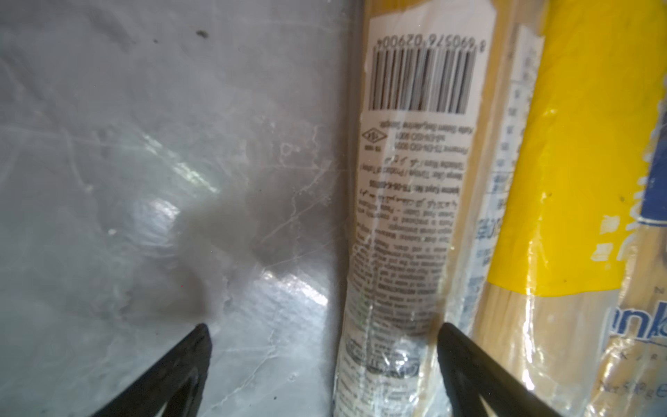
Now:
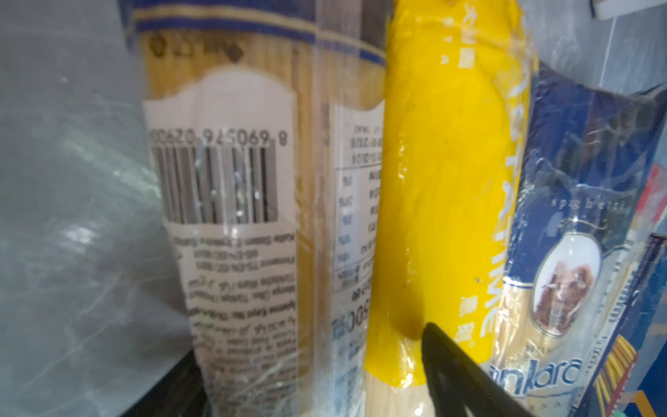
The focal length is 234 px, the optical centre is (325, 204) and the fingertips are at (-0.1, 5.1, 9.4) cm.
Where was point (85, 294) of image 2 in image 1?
[308, 174]
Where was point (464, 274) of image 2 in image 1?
[609, 191]
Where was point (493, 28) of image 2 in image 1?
out of view
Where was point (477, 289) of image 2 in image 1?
[620, 209]
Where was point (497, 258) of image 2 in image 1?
[643, 180]
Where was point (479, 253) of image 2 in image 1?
[627, 172]
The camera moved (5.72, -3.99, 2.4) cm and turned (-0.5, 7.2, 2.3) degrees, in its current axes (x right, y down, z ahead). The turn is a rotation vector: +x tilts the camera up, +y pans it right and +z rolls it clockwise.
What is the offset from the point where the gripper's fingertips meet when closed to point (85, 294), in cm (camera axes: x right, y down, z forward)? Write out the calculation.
Same point in image 1: (308, 174)
Lens distortion: small
Without the rotation = (308, 174) rotated by (0.5, -7.2, -2.3) degrees = (277, 173)
Shift in x = 277 − 85 = 192 px
Pixels from centre = 277 − 325 = -48 px
Depth = (focal length × move right − pixels from centre × move ahead) / shift = (234 × 5.72 − (-48) × 2.4) / 192 = (1338.48 − (-115.2)) / 192 = 1453.68 / 192 = 7.6 cm
Right of the camera ≈ -7.8 cm
Down from the camera ≈ 2.7 cm
Offset = (right, down, depth) − fingertips = (-7.8, 2.7, 7.6) − (-0.1, 5.1, 9.4) = (-7.7, -2.4, -1.8) cm
Would the fingertips close on that exact spot? no
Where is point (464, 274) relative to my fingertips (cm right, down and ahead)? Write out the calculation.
Same point in image 1: (609, 191)
Lens distortion: small
Without the rotation = (609, 191) rotated by (0.5, -7.2, -2.3) degrees = (545, 181)
Shift in y = 181 − 274 = -93 px
Pixels from centre = 181 − 204 = -23 px
Depth = (focal length × move down − pixels from centre × move ahead) / shift = (234 × (-3.99) − (-23) × 2.4) / (-93) = (-933.66 − (-55.2)) / (-93) = -878.46 / (-93) = 9.4 cm
Right of the camera ≈ 5.6 cm
Down from the camera ≈ 2.6 cm
Offset = (right, down, depth) − fingertips = (5.6, 2.6, 9.4) − (-0.1, 5.1, 9.4) = (5.7, -2.5, 0.0) cm
Would the fingertips close on that exact spot? no
